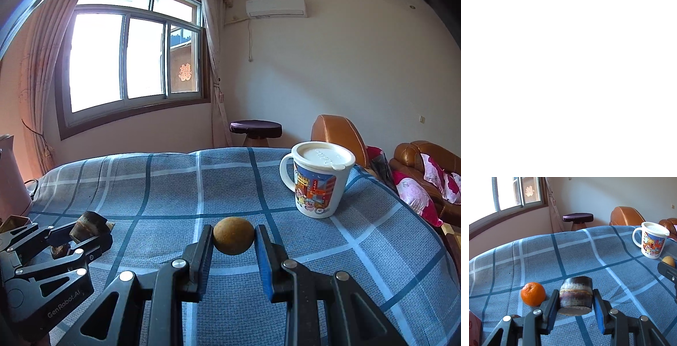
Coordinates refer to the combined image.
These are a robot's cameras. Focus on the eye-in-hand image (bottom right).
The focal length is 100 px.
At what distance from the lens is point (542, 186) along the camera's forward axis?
5.511 feet

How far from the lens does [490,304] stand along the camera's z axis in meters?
0.17

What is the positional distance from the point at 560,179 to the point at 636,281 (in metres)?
2.57

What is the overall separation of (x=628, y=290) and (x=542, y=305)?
0.542ft

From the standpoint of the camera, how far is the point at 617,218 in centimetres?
130.4

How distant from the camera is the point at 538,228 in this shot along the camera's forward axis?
1.79 metres

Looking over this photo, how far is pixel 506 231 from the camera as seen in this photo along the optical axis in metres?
1.12

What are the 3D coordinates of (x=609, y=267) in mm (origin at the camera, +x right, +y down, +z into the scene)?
(90, 15, 244)

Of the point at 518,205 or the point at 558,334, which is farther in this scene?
the point at 518,205

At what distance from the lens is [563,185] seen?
6.250 feet

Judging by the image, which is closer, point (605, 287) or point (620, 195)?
point (605, 287)

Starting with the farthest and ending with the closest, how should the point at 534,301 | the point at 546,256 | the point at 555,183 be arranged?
the point at 555,183, the point at 546,256, the point at 534,301

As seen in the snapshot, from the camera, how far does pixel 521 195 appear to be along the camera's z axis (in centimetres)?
129.3

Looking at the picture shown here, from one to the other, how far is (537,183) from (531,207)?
66.0 centimetres

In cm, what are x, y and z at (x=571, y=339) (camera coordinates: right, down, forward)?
(-0.3, 11.2, 11.8)

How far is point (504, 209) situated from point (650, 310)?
5.358 ft

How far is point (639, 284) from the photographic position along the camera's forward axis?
0.612 feet
